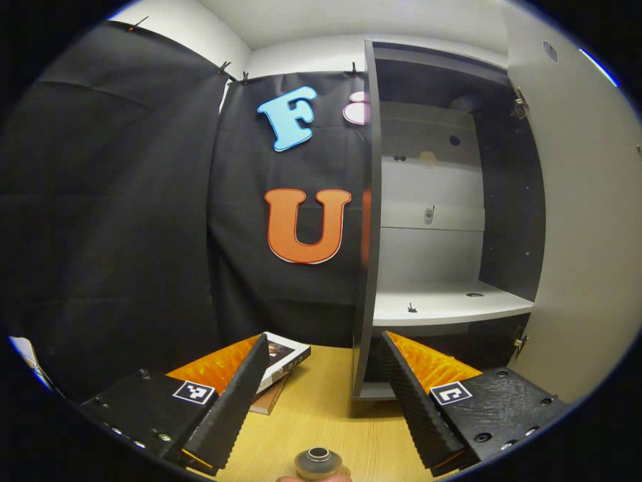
In camera coordinates, the cabinet at (449, 306) has a depth of 34.6 cm.
The depth of point (307, 404) is 40.9 cm.
Relative to the camera, point (208, 108) sits at a depth of 68.1 cm.
Depth-wise, of point (484, 299) and point (230, 227), the nearer is point (484, 299).
